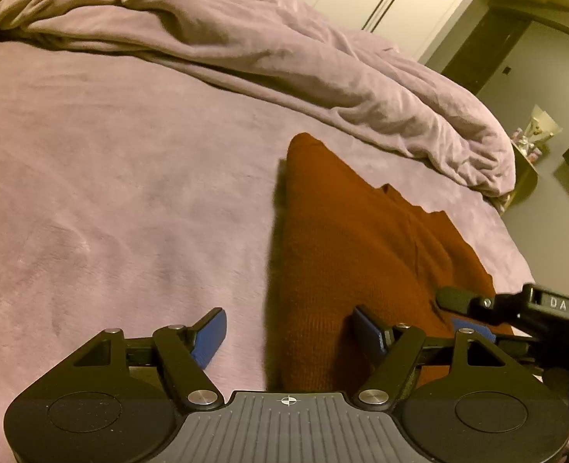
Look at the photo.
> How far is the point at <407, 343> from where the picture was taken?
8.6 centimeters
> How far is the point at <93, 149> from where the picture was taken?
21.6 centimeters
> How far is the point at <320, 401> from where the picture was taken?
5.9 centimeters
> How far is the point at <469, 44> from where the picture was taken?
255.5 centimeters
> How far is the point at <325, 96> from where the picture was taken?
44.9 centimeters
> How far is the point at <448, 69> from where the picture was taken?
291.9 centimeters
